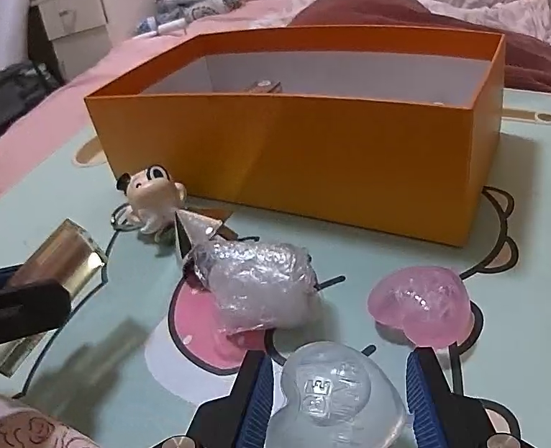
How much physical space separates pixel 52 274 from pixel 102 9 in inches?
58.86

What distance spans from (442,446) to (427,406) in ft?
0.047

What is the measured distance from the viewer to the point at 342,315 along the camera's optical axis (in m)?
0.171

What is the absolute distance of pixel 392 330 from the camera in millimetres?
159

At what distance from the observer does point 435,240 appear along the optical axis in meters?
0.192

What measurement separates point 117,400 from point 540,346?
0.537ft

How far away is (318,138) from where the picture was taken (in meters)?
0.191

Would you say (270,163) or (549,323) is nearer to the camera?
(549,323)

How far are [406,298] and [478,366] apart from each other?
0.036 meters

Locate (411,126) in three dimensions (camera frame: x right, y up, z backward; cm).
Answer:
(5.2, 3.9, -16.4)

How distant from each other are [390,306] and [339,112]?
3.17 inches

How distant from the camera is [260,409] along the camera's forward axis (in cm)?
9.6

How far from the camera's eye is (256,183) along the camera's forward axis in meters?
0.228

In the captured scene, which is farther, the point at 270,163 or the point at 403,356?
the point at 270,163

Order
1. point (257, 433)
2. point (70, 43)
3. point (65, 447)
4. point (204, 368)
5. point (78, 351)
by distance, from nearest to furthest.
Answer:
1. point (257, 433)
2. point (65, 447)
3. point (204, 368)
4. point (78, 351)
5. point (70, 43)

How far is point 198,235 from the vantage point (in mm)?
194

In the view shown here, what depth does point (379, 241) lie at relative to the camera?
200 millimetres

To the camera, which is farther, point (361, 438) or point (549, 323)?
point (549, 323)

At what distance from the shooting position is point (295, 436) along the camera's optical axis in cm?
10.8

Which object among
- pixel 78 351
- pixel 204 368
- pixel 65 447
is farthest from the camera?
pixel 78 351

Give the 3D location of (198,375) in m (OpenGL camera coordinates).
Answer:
(-0.031, -0.057, -0.162)

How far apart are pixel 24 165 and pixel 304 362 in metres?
0.910

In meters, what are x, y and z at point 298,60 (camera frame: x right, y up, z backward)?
(0.014, 0.119, -0.308)
